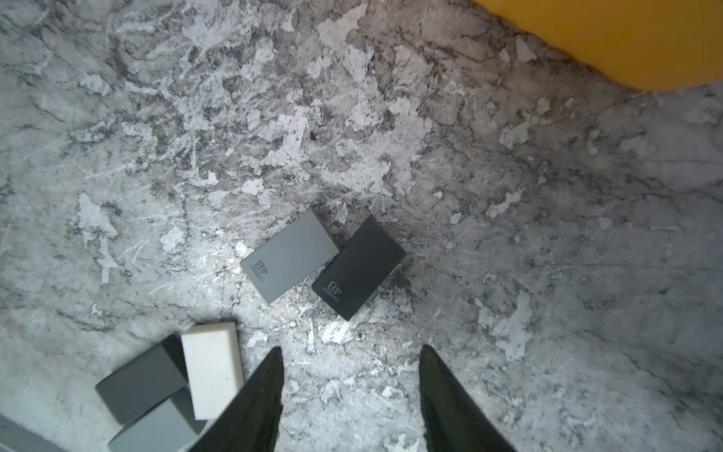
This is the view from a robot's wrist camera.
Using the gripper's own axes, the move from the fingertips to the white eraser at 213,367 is 7.4 centimeters to the left, 3.6 centimeters down and 2.3 centimeters forward.
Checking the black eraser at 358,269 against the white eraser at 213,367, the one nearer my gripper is the black eraser.
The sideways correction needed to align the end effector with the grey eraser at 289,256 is 3.3 centimeters to the left.
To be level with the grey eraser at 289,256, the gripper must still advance 4.2 centimeters.
